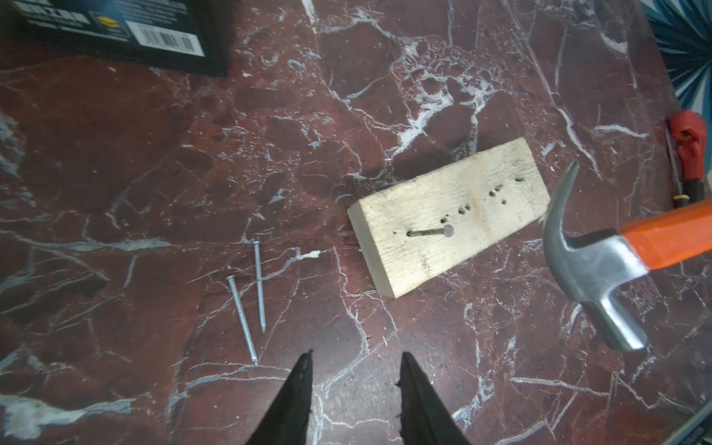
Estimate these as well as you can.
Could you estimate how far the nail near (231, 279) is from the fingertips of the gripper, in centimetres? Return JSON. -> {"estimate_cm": 14.2}
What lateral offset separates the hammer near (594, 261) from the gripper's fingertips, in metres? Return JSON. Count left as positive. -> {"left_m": -0.138}
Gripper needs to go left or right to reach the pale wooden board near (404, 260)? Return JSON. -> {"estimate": "right"}
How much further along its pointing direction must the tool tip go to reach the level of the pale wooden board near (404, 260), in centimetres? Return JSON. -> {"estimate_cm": 10.6}
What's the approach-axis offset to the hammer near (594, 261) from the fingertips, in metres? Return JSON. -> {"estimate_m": 0.056}
